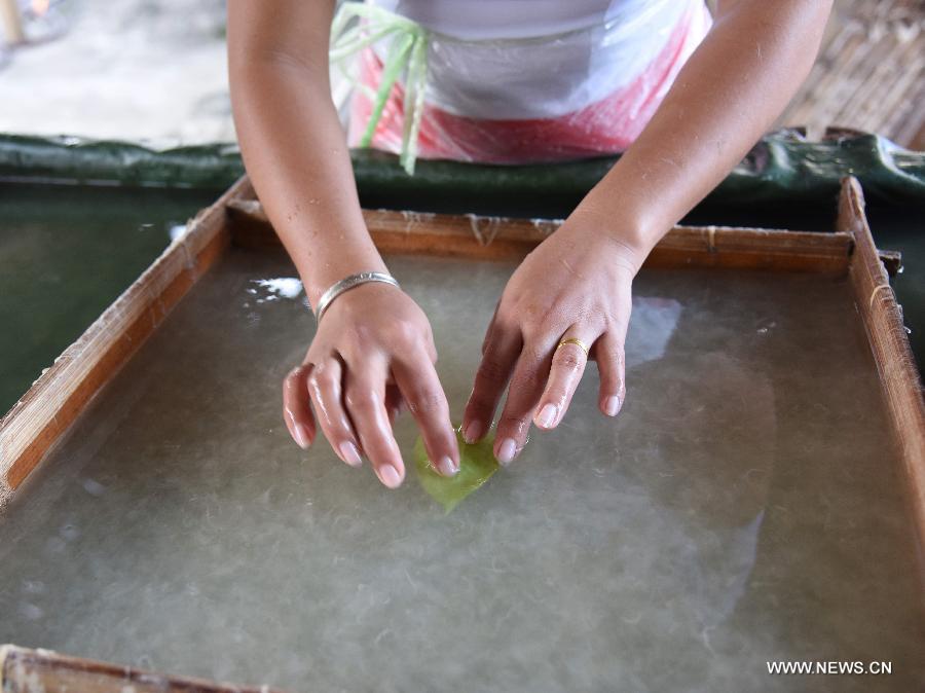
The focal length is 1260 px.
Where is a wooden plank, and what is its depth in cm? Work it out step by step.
Pixel: (537, 229)
Endpoints: (233, 224), (850, 255)
Size in the image = sqrt((850 - 233)^2 + (255 - 224)^2) = 618 px
Real size: about 55.2 cm
Distance = focal length * real size / size in the image = 1260 * 55.2 / 618 = 112.5 cm
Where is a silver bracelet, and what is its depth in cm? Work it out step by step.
Pixel: (348, 286)
Endpoints: (318, 302), (391, 275)
Size in the image = sqrt((391 - 318)^2 + (302 - 275)^2) = 78 px
Real size: about 5.8 cm
Distance = focal length * real size / size in the image = 1260 * 5.8 / 78 = 93.7 cm
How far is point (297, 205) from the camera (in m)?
0.977
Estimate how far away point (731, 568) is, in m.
0.829
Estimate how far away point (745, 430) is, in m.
0.931
